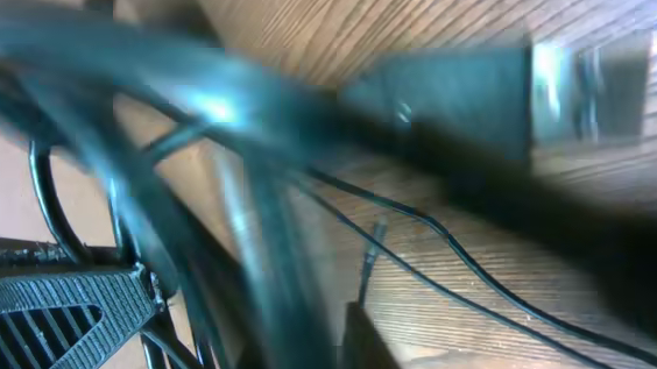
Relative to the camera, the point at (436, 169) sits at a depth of 25.5 cm.
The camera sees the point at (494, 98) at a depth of 21.2 cm.
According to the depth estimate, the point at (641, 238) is 17.6 cm from the camera.
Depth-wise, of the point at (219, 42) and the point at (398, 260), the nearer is the point at (398, 260).
